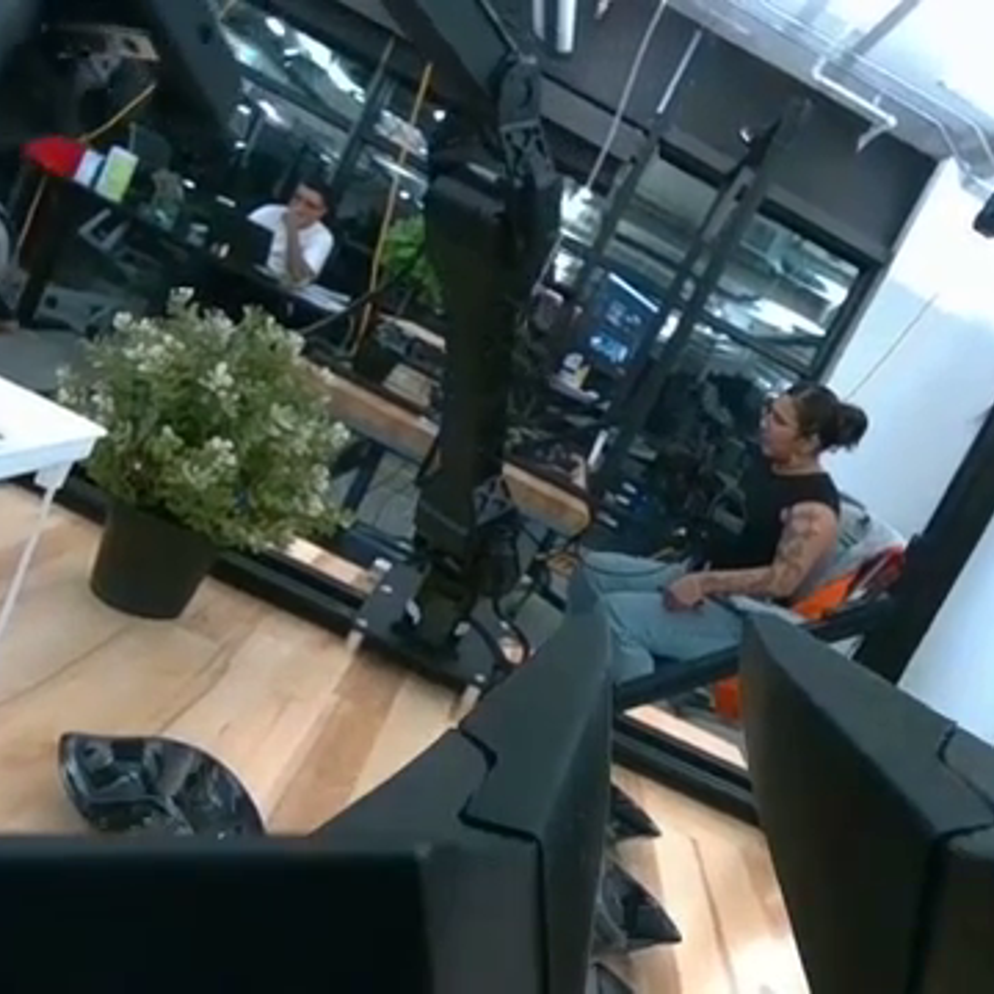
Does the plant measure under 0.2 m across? Yes
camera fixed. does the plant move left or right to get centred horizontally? Right
